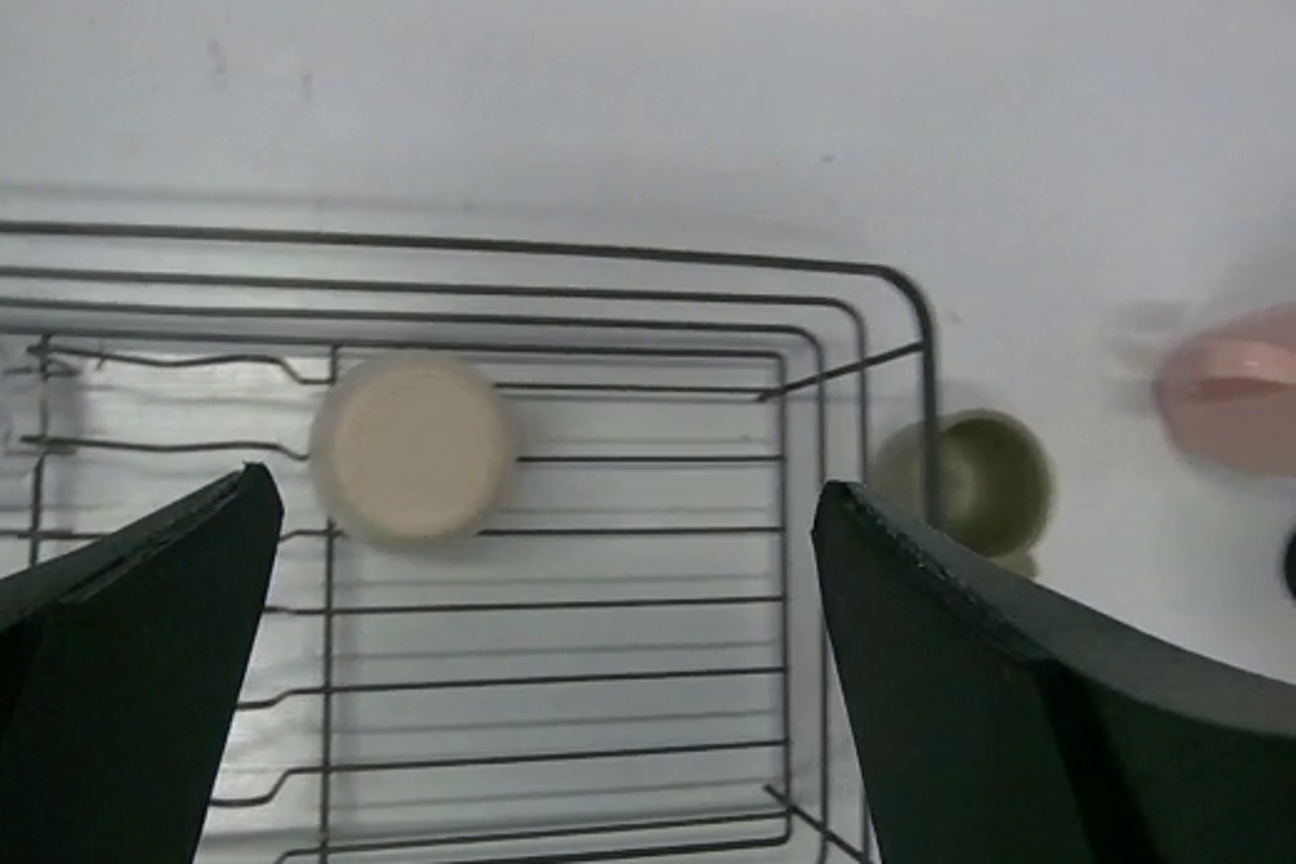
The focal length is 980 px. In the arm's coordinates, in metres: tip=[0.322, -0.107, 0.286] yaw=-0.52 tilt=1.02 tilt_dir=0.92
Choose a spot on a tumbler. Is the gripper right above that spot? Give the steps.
Tumbler: pixel (413, 450)
Where the gripper would land: (461, 500)
Error right in the picture ≈ -0.014 m
Error up in the picture ≈ 0.015 m
Picture right, in the arm's axes = (cos(yaw), sin(yaw)) = (cos(-0.52), sin(-0.52)) = (0.868, -0.497)
Picture up, in the arm's axes = (-sin(yaw), cos(yaw)) = (0.497, 0.868)
Move = error right * picture right + error up * picture up = -0.014 * (0.868, -0.497) + 0.015 * (0.497, 0.868) = (-0.005, 0.020) m
New position = tip + move = (0.322, -0.107) + (-0.005, 0.020) = (0.317, -0.087) m
Distance to move = sqrt((-0.005)^2 + 0.020^2) = 0.021 m
Lined up (within 0.02 m)? 0.021 >= 0.02, so no
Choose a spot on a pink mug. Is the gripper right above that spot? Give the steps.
Pink mug: pixel (1274, 383)
Where the gripper would land: (461, 500)
Error right in the picture ≈ 0.337 m
Error up in the picture ≈ 0.052 m
Picture right, in the arm's axes = (cos(yaw), sin(yaw)) = (cos(-0.52), sin(-0.52)) = (0.868, -0.497)
Picture up, in the arm's axes = (-sin(yaw), cos(yaw)) = (0.497, 0.868)
Move = error right * picture right + error up * picture up = 0.337 * (0.868, -0.497) + 0.052 * (0.497, 0.868) = (0.318, -0.122) m
New position = tip + move = (0.322, -0.107) + (0.318, -0.122) = (0.640, -0.229) m
Distance to move = sqrt(0.318^2 + (-0.122)^2) = 0.341 m
Lined up (within 0.02 m)? 0.341 >= 0.02, so no
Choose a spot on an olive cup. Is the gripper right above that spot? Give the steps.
Olive cup: pixel (982, 480)
Where the gripper would land: (461, 500)
Error right in the picture ≈ 0.247 m
Error up in the picture ≈ 0.013 m
Picture right, in the arm's axes = (cos(yaw), sin(yaw)) = (cos(-0.52), sin(-0.52)) = (0.868, -0.497)
Picture up, in the arm's axes = (-sin(yaw), cos(yaw)) = (0.497, 0.868)
Move = error right * picture right + error up * picture up = 0.247 * (0.868, -0.497) + 0.013 * (0.497, 0.868) = (0.221, -0.111) m
New position = tip + move = (0.322, -0.107) + (0.221, -0.111) = (0.543, -0.218) m
Distance to move = sqrt(0.221^2 + (-0.111)^2) = 0.247 m
Lined up (within 0.02 m)? 0.247 >= 0.02, so no
